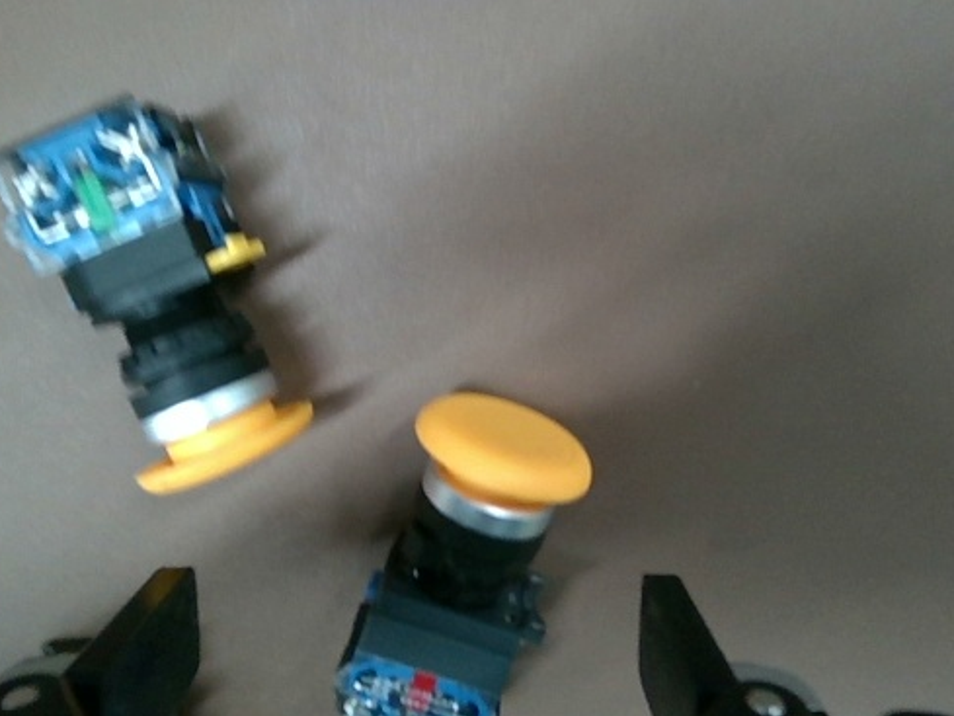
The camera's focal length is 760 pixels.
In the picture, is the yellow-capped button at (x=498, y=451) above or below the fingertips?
In the picture, the yellow-capped button at (x=498, y=451) is above the fingertips.
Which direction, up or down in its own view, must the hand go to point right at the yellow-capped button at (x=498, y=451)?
As shown by the wrist cam, the gripper reaches the yellow-capped button at (x=498, y=451) in aim by moving up.
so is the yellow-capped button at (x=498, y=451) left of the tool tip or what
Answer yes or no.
No.
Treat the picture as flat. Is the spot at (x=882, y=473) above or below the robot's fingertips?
In the picture, the spot at (x=882, y=473) is above the robot's fingertips.
